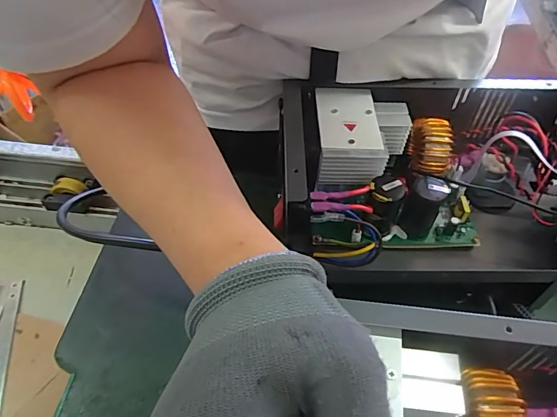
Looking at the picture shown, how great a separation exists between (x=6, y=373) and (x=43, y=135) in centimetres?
132.5

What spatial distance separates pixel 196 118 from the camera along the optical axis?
0.28 metres

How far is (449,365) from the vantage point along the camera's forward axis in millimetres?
223

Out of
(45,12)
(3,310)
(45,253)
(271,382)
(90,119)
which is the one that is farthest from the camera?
(45,253)

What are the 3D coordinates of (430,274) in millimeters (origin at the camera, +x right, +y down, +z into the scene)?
(134, 60, 362)

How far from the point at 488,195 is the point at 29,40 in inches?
15.69

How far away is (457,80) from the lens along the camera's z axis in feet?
1.33

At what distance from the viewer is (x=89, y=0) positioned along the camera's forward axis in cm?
24.0

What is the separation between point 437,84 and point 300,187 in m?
0.19

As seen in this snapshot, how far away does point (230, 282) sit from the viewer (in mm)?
172

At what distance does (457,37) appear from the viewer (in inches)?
14.38

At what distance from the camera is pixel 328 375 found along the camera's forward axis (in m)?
0.13

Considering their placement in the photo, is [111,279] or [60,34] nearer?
[60,34]

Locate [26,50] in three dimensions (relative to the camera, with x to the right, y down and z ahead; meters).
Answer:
(-0.140, -0.086, 0.251)

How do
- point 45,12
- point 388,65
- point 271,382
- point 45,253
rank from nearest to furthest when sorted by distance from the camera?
point 271,382 < point 45,12 < point 388,65 < point 45,253

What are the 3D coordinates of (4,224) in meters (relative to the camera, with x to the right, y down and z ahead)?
(-0.364, 0.025, 0.579)

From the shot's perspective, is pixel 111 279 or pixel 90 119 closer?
pixel 90 119

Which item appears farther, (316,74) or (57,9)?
(316,74)

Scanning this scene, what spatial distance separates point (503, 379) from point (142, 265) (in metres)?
0.34

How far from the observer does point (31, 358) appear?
0.45 metres

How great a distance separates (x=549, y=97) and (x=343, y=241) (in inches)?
9.86

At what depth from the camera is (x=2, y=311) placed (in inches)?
19.43

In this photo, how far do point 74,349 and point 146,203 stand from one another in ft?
0.75
